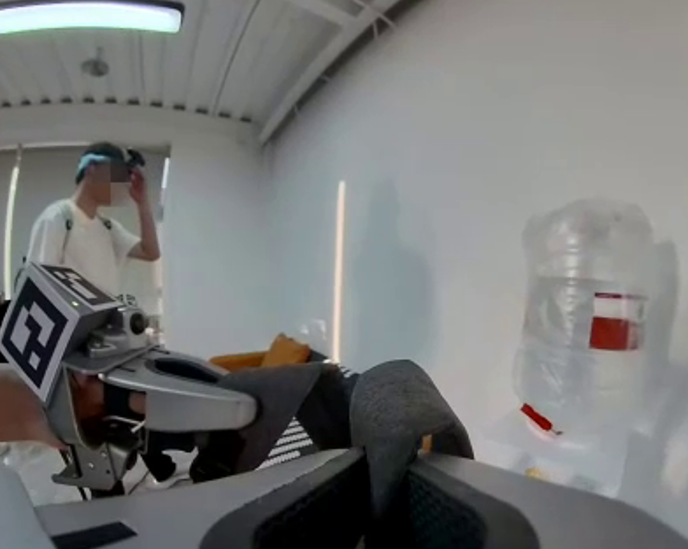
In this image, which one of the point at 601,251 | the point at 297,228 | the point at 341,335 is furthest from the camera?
the point at 297,228

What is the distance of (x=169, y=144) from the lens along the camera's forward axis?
236.8 centimetres

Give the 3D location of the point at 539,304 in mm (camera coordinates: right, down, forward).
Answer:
(375, 47, 425)

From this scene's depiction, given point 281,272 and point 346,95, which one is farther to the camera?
point 281,272

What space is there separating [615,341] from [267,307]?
8.446ft

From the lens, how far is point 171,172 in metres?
2.40

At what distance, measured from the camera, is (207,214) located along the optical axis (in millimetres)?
2555

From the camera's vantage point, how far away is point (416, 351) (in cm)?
100.7

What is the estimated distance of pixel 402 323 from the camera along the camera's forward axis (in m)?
1.08

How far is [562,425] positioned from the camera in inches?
13.53

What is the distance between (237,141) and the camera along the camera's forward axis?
266.9 cm

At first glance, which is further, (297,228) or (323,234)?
(297,228)

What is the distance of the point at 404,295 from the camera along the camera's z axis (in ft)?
3.58

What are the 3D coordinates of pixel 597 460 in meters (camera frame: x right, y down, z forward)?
(0.451, 0.320, 0.270)

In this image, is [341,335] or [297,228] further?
[297,228]

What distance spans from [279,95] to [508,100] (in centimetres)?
206.3

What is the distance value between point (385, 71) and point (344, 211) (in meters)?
0.81

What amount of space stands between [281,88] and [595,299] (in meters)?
2.61

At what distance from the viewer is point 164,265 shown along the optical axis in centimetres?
237.8

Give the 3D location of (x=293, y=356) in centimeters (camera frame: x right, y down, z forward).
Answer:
(-33.3, 52.9, 165.5)

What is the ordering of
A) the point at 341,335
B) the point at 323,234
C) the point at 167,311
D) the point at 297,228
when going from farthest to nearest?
the point at 167,311
the point at 297,228
the point at 323,234
the point at 341,335

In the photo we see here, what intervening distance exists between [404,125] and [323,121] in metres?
0.88

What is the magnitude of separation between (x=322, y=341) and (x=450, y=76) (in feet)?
5.11
